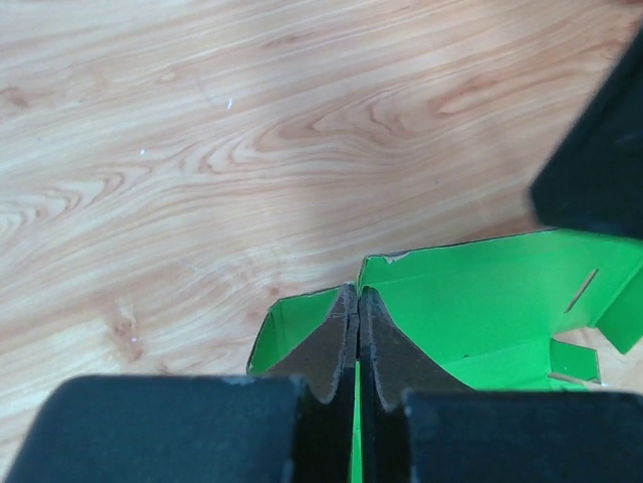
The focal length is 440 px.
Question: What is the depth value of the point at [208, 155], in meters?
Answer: Approx. 0.290 meters.

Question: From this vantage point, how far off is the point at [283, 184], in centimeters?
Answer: Approx. 28.1 centimeters.

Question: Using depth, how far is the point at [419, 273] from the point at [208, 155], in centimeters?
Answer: Approx. 18.7 centimeters.

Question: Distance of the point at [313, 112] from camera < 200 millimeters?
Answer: No.

